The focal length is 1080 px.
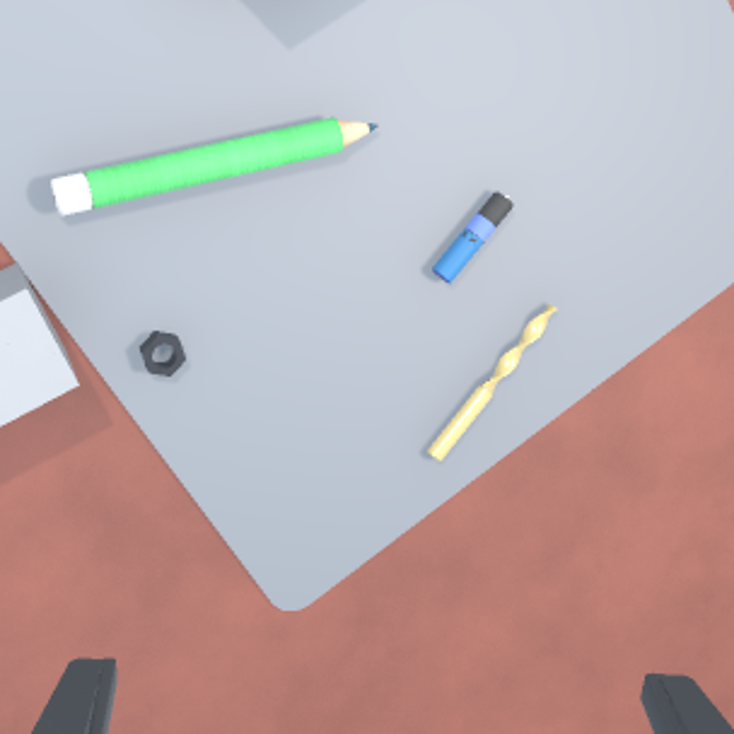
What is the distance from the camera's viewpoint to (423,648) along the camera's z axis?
0.53m

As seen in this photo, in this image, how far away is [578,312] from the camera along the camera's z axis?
1.673 ft

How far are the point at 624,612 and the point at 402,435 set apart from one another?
6.61 inches

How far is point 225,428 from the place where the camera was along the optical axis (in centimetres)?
46.2

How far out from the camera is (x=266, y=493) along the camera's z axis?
0.48 m

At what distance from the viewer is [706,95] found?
1.646ft

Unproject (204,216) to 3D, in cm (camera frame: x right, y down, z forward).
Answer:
(-6.6, -6.1, 43.1)

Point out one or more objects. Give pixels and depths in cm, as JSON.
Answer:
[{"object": "marker", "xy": [204, 165], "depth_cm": 41.1}, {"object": "nut", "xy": [170, 363], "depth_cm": 43.9}, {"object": "battery", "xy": [472, 237], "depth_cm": 46.8}]

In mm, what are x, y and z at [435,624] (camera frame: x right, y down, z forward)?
(32, 123, 533)

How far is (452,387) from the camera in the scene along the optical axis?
0.50 metres

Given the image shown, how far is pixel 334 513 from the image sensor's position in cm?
49.3

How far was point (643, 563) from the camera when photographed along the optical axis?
569mm
